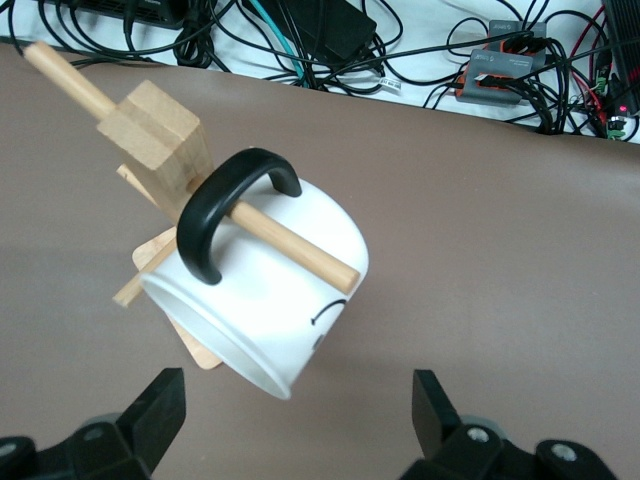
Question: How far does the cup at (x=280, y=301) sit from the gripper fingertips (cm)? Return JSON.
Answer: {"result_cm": 4}

